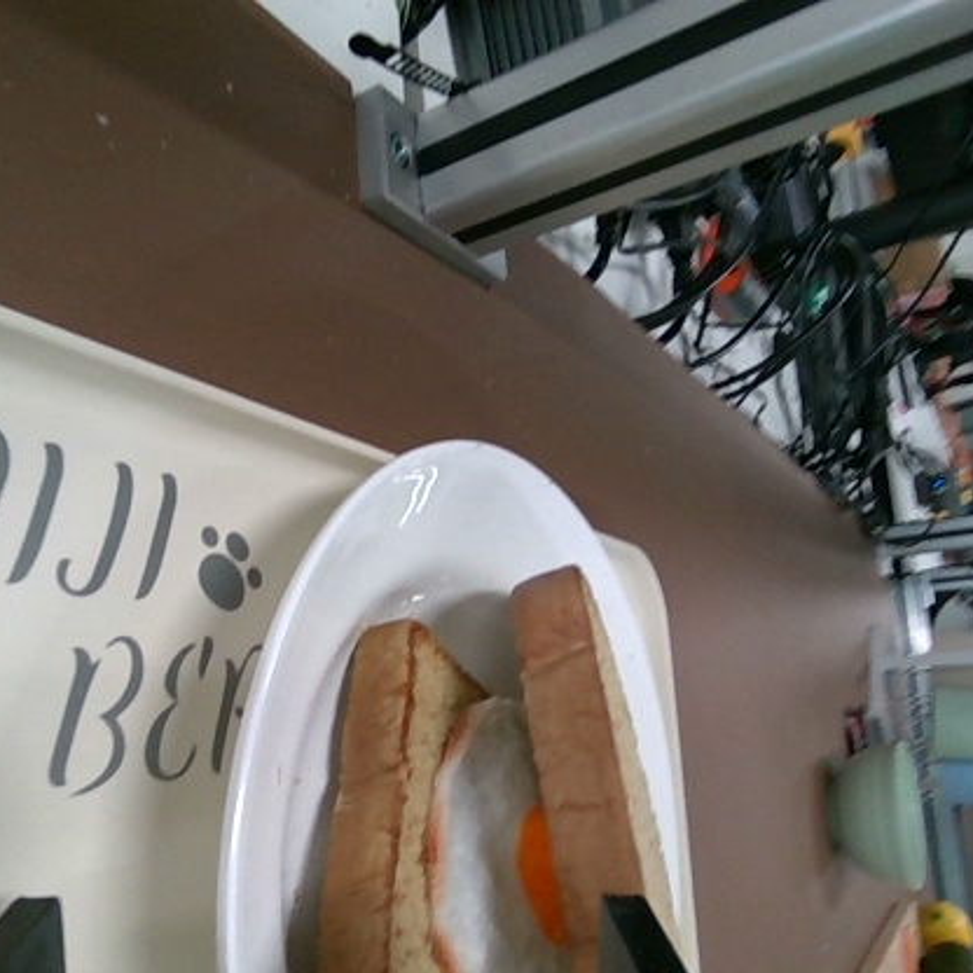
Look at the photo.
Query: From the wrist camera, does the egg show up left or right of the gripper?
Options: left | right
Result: right
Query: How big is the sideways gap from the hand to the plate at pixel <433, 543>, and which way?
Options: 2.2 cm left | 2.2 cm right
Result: 2.2 cm right
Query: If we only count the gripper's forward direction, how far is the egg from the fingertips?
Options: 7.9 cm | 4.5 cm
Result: 4.5 cm
